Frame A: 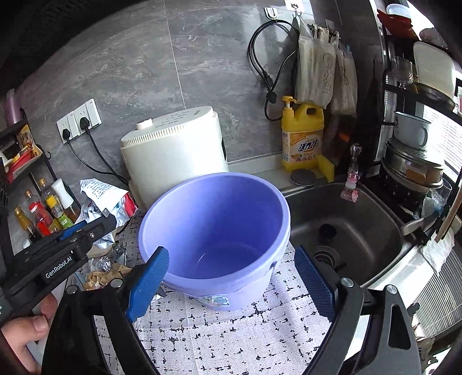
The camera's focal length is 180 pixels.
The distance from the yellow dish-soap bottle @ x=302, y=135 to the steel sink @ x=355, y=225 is 340 mm.
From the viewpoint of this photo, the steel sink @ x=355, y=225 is 477 mm away.
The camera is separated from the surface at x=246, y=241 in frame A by 329 mm.
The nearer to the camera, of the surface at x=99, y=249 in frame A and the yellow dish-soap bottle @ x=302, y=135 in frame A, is the surface at x=99, y=249 in frame A.
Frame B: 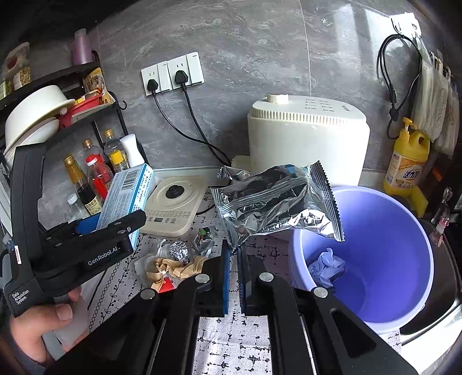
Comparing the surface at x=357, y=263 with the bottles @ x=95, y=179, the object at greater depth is the bottles @ x=95, y=179.
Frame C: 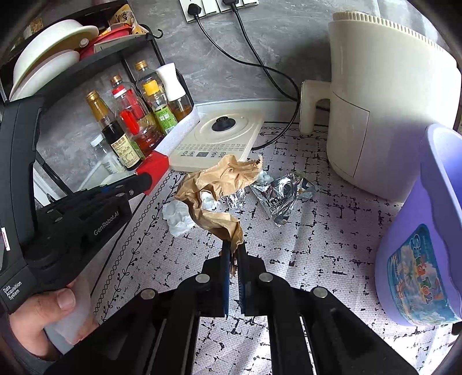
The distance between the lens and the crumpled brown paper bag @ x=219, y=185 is 135 mm.
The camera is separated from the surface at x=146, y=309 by 53 mm.
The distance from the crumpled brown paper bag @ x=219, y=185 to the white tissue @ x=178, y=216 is 163 mm.
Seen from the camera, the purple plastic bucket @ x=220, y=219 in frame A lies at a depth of 325 mm.
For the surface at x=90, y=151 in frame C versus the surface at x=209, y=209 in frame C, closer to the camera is the surface at x=209, y=209 in frame C.
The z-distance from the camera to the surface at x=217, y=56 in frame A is 367 mm.
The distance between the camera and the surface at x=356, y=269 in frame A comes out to 403 mm.
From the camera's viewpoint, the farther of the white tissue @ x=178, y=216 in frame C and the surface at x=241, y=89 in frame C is the surface at x=241, y=89 in frame C.
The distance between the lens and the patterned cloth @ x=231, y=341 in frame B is 213 mm.
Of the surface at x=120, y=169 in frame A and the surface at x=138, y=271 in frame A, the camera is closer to the surface at x=138, y=271 in frame A.
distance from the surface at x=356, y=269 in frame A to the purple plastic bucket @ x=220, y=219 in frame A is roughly 440 mm
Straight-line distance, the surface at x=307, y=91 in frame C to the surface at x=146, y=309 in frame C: 334 mm.
